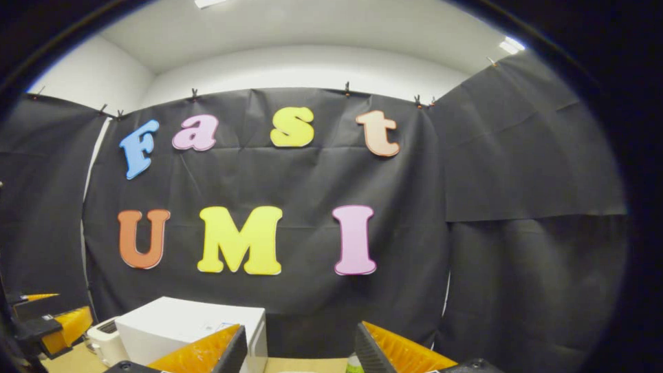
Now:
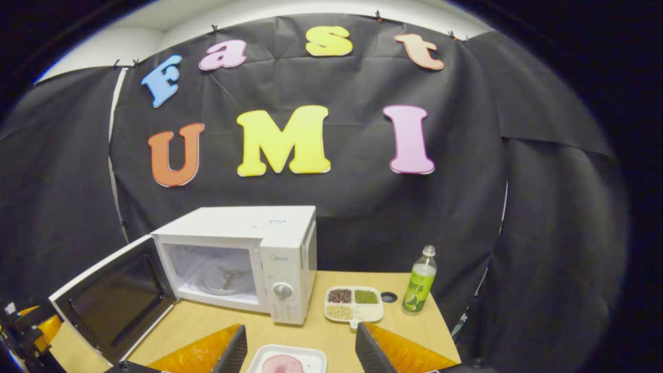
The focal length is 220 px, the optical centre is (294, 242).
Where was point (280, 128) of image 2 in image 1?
[238, 228]
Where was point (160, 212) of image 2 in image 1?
[125, 291]
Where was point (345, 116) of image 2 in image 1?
[297, 219]
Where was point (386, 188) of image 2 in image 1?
[330, 289]
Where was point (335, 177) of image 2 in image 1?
[284, 278]
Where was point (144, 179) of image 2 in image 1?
[112, 254]
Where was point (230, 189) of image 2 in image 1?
[191, 281]
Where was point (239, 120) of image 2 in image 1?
[202, 214]
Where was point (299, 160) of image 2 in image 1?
[253, 262]
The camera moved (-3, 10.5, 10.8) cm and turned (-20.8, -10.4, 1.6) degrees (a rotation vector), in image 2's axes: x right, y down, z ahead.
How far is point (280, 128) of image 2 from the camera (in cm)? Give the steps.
In image 1: (238, 228)
Lens distortion: too large to triangulate
Depth: about 69.7 cm
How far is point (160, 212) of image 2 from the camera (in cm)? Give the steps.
In image 1: (125, 291)
Lens distortion: too large to triangulate
Depth: about 88.9 cm
